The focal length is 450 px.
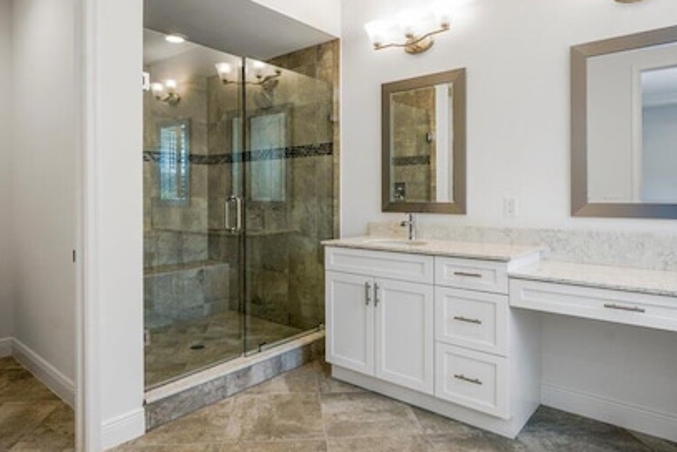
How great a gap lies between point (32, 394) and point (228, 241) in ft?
4.67

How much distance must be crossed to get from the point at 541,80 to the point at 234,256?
2254 mm

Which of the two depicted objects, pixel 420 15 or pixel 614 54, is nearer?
pixel 614 54

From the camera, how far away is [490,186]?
268 cm

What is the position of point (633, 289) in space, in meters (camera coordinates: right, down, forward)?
(1.14, 0.24, 1.87)

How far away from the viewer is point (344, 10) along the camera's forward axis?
10.6 ft

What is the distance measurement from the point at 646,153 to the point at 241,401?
242 centimetres

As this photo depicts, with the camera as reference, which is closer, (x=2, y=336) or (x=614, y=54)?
(x=614, y=54)

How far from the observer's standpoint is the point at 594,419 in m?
2.46

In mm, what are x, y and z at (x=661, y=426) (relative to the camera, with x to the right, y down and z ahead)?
(1493, 915, 2297)

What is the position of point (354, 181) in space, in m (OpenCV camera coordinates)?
(0.11, -0.34, 3.31)

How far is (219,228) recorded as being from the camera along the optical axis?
3.17 m

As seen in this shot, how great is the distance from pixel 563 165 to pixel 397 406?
157 cm

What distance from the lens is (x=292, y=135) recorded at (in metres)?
3.38

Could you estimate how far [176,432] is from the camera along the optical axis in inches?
87.4

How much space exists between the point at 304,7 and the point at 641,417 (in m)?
2.98

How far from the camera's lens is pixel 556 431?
2.35 meters

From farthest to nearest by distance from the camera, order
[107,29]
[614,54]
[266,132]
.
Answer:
[266,132], [614,54], [107,29]

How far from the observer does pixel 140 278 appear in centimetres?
213

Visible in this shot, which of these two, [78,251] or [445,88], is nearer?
[78,251]

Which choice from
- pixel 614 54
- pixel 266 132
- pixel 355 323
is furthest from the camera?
pixel 266 132

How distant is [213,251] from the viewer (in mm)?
3170

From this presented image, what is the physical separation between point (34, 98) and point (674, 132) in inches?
137
